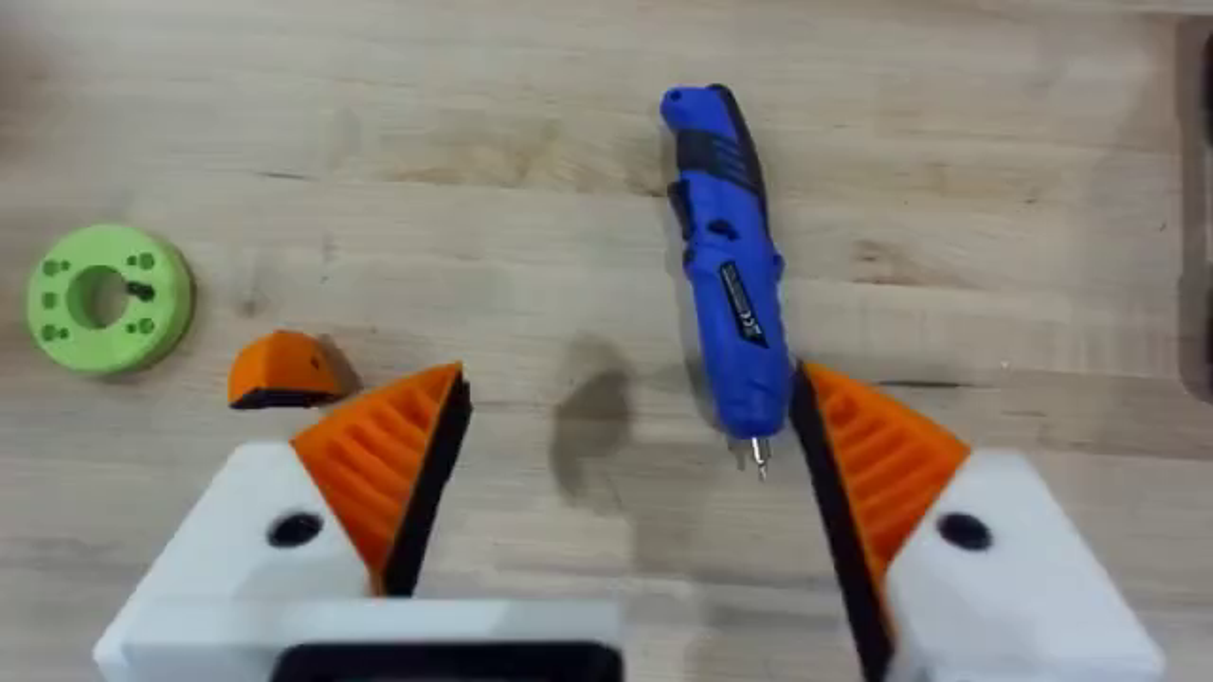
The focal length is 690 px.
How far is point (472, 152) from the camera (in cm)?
43.2
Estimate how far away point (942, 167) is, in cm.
42.5
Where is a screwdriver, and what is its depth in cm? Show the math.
Location: (717, 190)
Edge pixels: (695, 87), (769, 435)
Size in the image = √((769 − 695)² + (435 − 87)²) = 356 px
True size ≈ 20.1 cm
Distance from the camera = focal length × true size ÷ size in the image = 690 × 20.1 ÷ 356 = 39.0 cm
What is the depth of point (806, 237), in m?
0.422
